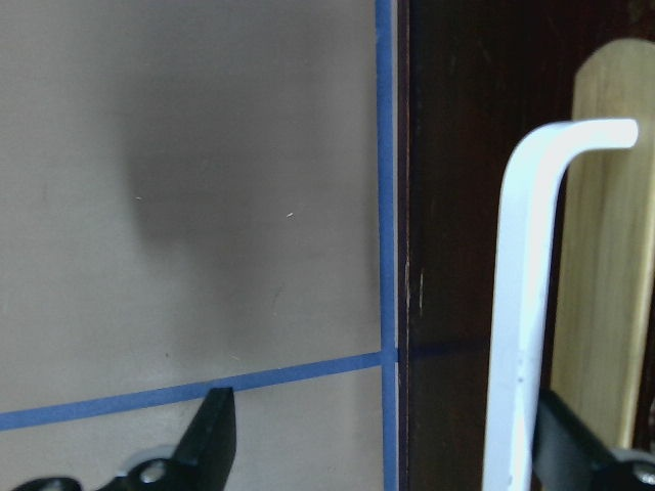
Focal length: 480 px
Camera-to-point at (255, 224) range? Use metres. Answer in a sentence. The point at (255, 224) appears at a camera distance of 0.274 meters.
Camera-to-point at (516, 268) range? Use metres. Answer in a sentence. The point at (516, 268) appears at a camera distance of 0.137 meters.
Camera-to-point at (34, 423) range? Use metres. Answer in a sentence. The point at (34, 423) appears at a camera distance of 0.261 meters.
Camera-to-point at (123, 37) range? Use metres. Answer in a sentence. The point at (123, 37) appears at a camera distance of 0.236 meters.
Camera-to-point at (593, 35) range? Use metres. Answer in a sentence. The point at (593, 35) appears at a camera distance of 0.169 meters.
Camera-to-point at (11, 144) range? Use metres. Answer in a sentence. The point at (11, 144) appears at a camera distance of 0.232 meters.
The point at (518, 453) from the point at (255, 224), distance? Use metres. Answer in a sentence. The point at (518, 453) and the point at (255, 224) are 0.181 meters apart.
